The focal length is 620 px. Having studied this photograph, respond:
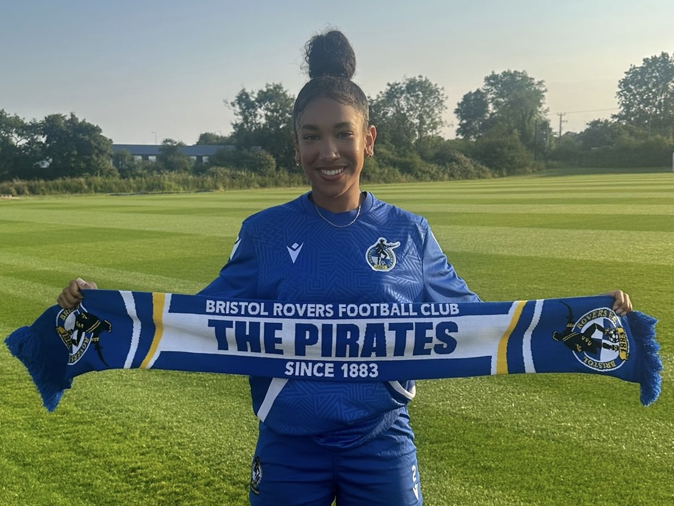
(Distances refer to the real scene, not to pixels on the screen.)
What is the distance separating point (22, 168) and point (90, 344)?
5302 centimetres

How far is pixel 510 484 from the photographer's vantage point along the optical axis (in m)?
2.81

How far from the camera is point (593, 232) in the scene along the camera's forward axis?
37.6ft

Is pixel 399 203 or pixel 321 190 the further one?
pixel 399 203

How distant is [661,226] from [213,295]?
11.7m

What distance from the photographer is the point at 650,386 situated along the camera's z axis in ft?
7.02

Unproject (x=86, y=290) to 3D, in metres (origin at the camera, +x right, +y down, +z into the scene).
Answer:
(-0.90, 0.13, 2.22)

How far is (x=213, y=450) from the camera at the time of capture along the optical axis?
129 inches

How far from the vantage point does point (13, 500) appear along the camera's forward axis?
111 inches

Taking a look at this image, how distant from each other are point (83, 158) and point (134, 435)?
5110 cm

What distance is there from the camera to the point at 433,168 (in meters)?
54.3

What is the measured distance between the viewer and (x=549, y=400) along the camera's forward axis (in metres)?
3.78

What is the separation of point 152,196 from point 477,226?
24.0m

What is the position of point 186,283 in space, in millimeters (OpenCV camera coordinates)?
(-1874, 381, 7762)

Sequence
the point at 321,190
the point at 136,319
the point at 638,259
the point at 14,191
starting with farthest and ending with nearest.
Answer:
the point at 14,191, the point at 638,259, the point at 136,319, the point at 321,190

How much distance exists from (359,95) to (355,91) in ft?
0.08

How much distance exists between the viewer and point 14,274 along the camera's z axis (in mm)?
8875

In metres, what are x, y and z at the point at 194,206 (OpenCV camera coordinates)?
(-5.31, -1.75, 23.12)

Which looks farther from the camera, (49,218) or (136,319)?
(49,218)

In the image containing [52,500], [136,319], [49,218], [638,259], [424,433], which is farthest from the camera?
[49,218]

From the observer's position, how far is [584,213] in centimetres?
1485

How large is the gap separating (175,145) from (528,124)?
4470cm

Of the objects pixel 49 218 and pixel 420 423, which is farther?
pixel 49 218
